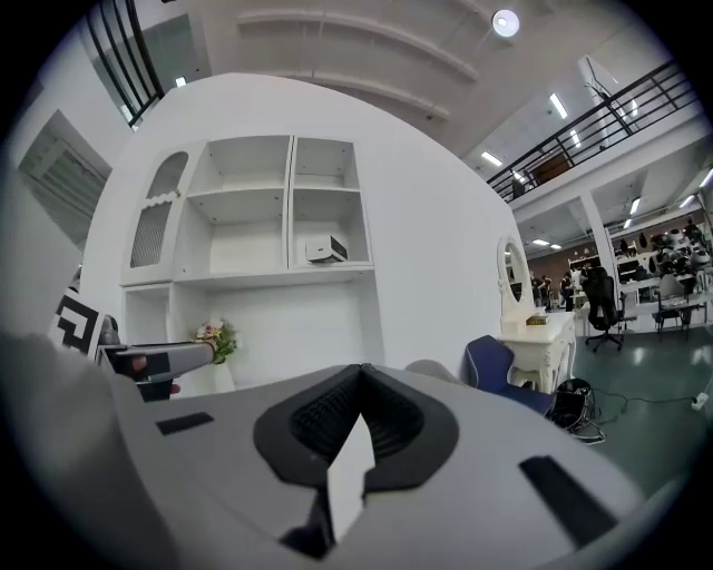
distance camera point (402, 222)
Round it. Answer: roughly 94 cm
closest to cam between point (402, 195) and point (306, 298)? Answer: point (306, 298)
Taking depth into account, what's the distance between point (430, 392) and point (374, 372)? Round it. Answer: roughly 4 cm
